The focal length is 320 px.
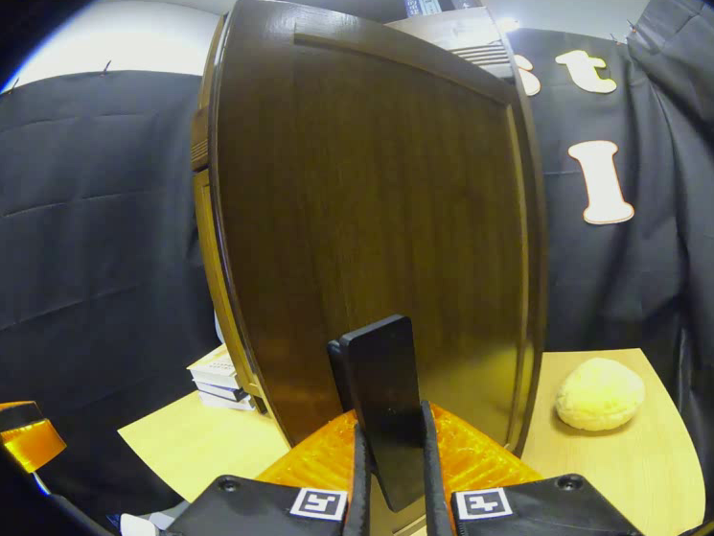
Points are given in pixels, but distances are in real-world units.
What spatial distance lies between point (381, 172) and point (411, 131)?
0.042 metres

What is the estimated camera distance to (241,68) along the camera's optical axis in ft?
0.343

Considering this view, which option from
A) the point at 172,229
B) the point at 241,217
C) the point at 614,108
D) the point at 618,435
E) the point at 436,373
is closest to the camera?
the point at 241,217

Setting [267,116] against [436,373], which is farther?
[436,373]

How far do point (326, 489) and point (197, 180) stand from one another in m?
0.611

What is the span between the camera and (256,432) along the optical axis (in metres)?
0.582

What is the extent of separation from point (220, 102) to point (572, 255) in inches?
39.40

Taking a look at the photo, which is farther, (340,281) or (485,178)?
(485,178)

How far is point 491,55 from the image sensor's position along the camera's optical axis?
24.3 cm

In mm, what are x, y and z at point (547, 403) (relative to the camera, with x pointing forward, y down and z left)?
(492, 323, -389)

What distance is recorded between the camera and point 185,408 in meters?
0.694

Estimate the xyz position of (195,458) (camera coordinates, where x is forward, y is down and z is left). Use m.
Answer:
(0.473, 0.454, 0.371)

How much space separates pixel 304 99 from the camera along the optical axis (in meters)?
0.126

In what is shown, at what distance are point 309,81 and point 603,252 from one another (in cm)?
100.2

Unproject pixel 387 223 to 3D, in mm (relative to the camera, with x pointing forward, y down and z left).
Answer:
(163, -27, -16)

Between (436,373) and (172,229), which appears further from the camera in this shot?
(172,229)

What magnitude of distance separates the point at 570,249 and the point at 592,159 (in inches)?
13.96

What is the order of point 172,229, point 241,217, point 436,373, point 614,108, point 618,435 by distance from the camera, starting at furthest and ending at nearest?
point 172,229, point 614,108, point 618,435, point 436,373, point 241,217

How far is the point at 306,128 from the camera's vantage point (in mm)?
129

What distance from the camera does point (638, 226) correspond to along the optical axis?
659mm

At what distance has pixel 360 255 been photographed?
0.502 feet

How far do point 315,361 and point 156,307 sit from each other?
1.275 meters

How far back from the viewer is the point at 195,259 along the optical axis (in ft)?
4.148
